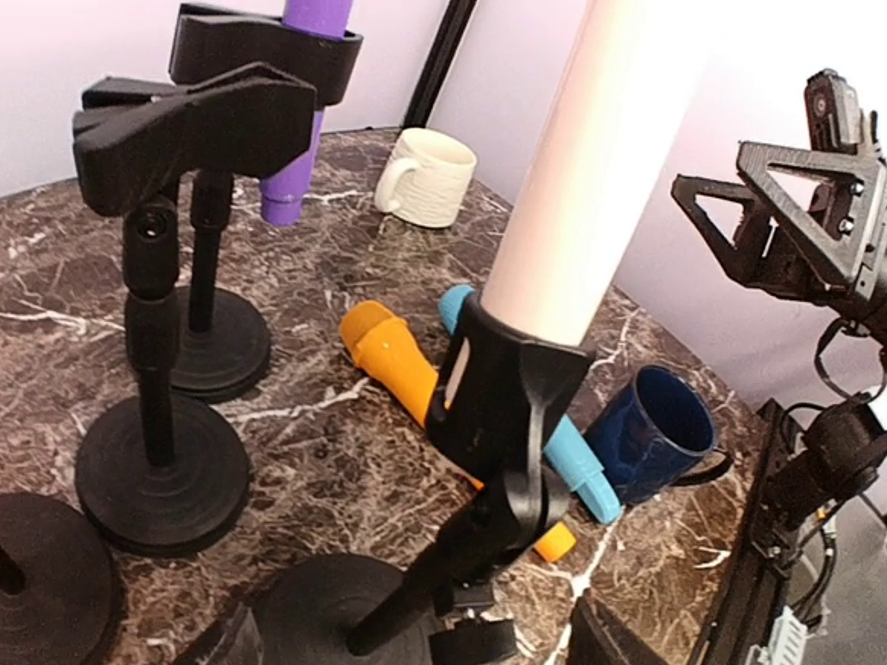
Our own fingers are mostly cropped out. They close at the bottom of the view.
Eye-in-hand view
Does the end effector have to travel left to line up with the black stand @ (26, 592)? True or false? True.
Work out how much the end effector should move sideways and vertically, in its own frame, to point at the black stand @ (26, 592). Left by 7.5 in, then down by 3.9 in.
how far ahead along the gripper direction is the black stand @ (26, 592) 2.7 in.
